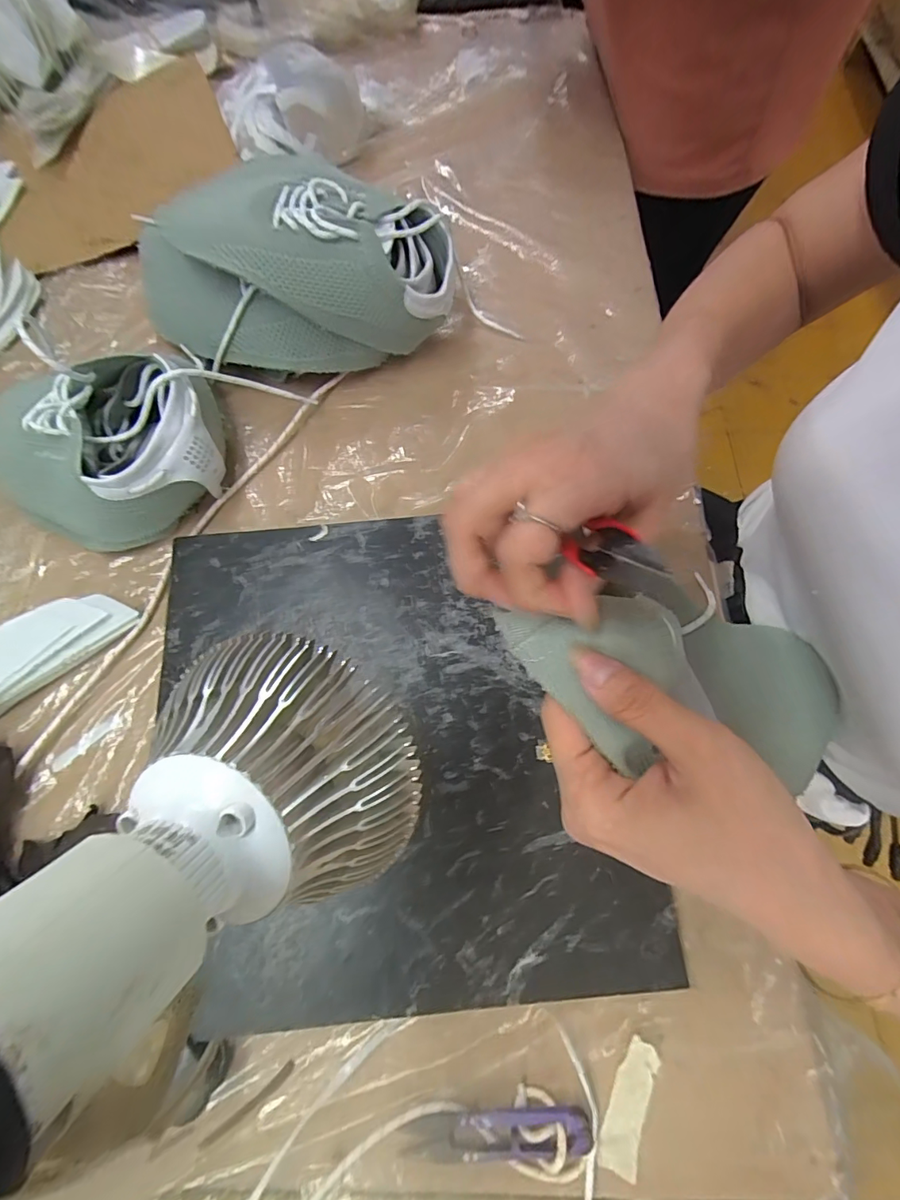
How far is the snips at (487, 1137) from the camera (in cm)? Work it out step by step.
Edges: (407, 1145), (593, 1133)
True span ≈ 9.8 cm
Span in the image = √((593 - 407)² + (1145 - 1133)²) = 186 px
Focal length ≈ 480 px
Depth = focal length · true span / span in the image = 480 · 9.8 / 186 = 25.3 cm
